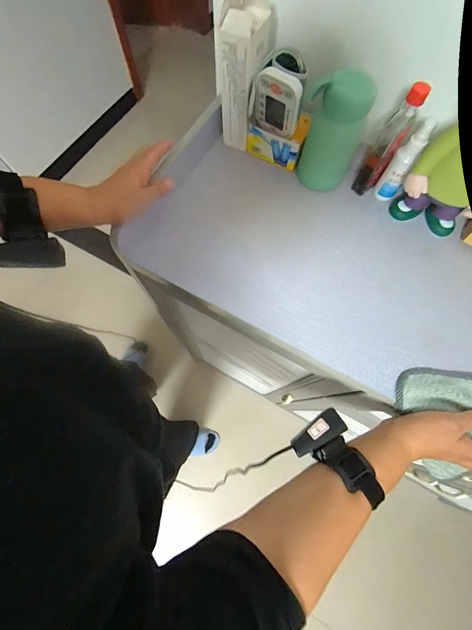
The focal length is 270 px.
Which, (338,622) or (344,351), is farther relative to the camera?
(338,622)

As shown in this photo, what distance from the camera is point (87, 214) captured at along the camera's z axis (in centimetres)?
33.7

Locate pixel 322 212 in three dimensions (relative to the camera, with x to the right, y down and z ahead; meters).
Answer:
(0.139, -0.165, 0.442)

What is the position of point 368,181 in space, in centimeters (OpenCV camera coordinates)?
(20.4, -20.6, 42.5)

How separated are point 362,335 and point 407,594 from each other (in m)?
1.424

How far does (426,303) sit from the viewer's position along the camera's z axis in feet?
1.287

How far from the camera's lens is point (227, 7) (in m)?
0.323

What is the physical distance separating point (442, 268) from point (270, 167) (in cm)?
31.4

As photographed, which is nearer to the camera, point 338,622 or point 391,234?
point 391,234

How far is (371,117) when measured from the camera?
0.404 metres

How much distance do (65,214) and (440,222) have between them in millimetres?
516

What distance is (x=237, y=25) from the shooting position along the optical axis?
333 mm

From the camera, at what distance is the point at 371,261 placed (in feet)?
1.344

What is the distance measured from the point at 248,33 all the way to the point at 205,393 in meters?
1.190

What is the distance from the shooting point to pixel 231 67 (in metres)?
0.364

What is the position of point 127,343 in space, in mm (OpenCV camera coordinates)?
(-460, 121, 1169)

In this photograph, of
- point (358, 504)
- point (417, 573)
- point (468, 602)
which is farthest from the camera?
point (417, 573)

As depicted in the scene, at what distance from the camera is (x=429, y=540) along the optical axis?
1.171 metres

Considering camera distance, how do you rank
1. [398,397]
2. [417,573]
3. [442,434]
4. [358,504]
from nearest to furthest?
[358,504] → [442,434] → [398,397] → [417,573]

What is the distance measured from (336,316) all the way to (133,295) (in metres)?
0.994

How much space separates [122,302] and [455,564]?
66.24 inches

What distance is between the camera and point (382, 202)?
43.7 cm

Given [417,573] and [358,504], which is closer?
[358,504]
